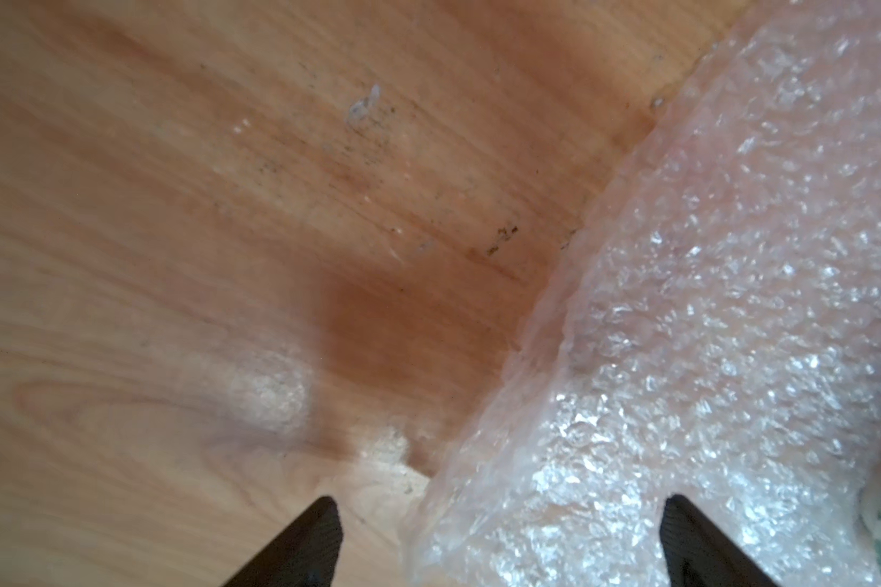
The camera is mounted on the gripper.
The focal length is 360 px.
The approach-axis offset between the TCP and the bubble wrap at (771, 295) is 5.6 centimeters.
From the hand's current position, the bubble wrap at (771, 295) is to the right.
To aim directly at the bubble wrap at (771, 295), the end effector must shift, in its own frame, up.
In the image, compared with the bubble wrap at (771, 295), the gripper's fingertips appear lower.
